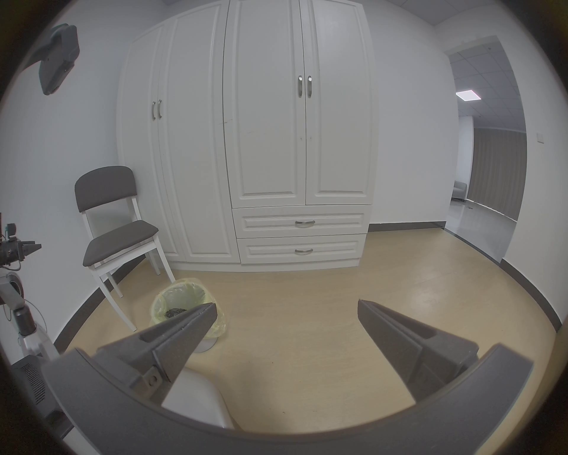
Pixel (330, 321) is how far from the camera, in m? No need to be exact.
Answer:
about 0.63 m
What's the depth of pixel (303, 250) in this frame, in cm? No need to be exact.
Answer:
about 92 cm
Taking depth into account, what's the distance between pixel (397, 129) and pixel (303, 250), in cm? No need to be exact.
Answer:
about 140 cm
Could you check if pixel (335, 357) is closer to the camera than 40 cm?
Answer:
no
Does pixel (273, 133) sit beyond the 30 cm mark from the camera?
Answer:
yes
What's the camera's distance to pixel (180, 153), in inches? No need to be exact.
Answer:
about 26 in
